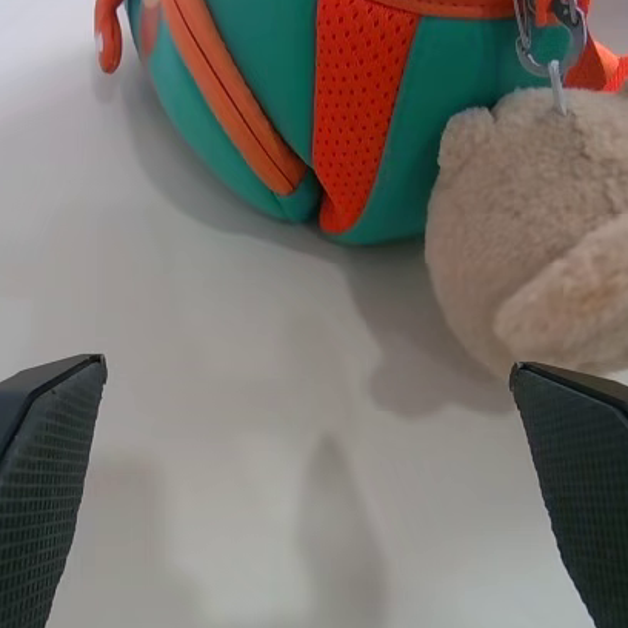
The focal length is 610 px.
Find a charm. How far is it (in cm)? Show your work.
Pixel: (577, 247)
Edges: (562, 115), (622, 369)
Span in the image = sqrt((622 - 562)^2 + (369 - 115)^2) = 261 px
Actual span: about 6.1 cm
Distance from the camera = focal length * actual span / span in the image = 610 * 6.1 / 261 = 14.3 cm
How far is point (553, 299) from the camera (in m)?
0.132
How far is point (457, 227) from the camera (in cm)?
15.4
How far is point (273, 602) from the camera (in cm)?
15.8
